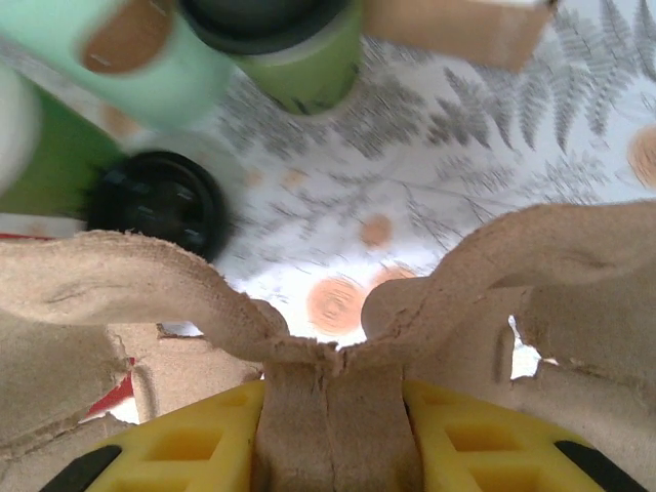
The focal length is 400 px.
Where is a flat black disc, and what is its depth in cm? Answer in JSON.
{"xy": [159, 200], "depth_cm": 26.7}
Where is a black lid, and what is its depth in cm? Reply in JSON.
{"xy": [287, 41], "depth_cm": 16.6}
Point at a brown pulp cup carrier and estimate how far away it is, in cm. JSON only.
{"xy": [336, 420], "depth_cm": 6.9}
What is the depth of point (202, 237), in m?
0.256
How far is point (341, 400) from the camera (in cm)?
7.1
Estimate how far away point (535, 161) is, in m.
0.246
